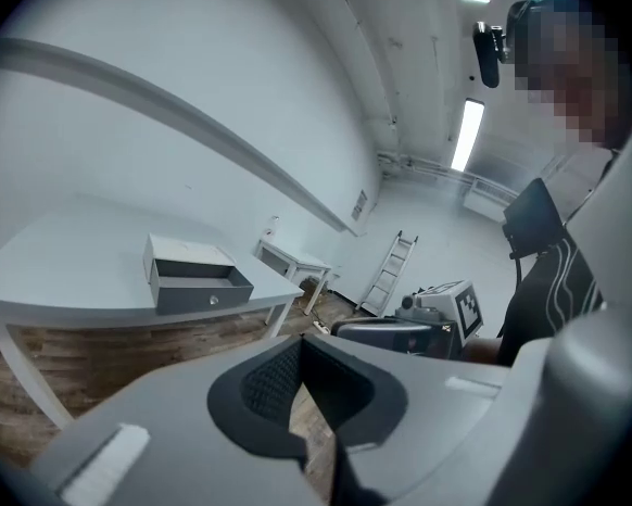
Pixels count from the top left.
Between the point at <312, 238> and the point at <363, 218>, the more distant from the lens is the point at <363, 218>.
From the lens, the ladder at pixel <389, 270> is about 10.4 feet away.
The range from the camera to the point at <231, 144> is 3.6 feet.
Between the point at <239, 242> and the point at <411, 141>, the one more in the foreground is the point at <239, 242>.
